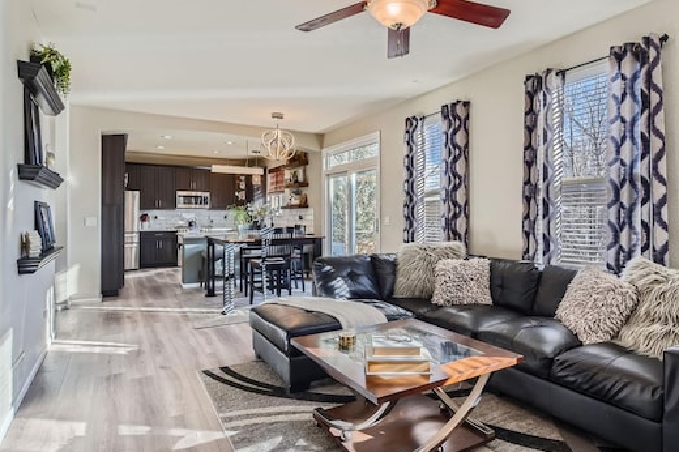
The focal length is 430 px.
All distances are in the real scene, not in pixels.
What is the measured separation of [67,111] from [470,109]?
17.0 feet

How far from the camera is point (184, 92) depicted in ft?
17.9

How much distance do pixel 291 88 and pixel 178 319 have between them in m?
3.08

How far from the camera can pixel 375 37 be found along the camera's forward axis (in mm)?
3727

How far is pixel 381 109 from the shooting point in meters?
6.25

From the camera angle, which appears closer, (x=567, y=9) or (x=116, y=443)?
(x=116, y=443)

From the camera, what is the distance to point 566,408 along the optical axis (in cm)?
240

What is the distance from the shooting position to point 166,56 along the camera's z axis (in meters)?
4.28

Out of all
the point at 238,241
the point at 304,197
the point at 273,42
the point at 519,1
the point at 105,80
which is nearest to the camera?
the point at 519,1

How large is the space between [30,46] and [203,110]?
3.04 meters

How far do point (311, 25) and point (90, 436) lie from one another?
2.71 metres

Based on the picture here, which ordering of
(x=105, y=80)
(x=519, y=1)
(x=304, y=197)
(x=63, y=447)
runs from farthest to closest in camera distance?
(x=304, y=197), (x=105, y=80), (x=519, y=1), (x=63, y=447)

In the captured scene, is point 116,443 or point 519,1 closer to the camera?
point 116,443

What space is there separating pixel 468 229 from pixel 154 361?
3.33m

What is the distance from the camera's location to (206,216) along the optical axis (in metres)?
11.6

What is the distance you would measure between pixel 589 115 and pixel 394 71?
1997mm

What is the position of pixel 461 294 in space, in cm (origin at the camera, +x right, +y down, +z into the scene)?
(107, 60, 371)

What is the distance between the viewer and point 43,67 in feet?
10.6

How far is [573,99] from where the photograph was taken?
3.66m

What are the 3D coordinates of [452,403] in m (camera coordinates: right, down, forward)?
(0.65, 1.02, 2.46)

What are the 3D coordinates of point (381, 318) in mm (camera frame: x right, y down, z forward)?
(333, 710, 3334)

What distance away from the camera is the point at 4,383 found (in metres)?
2.62
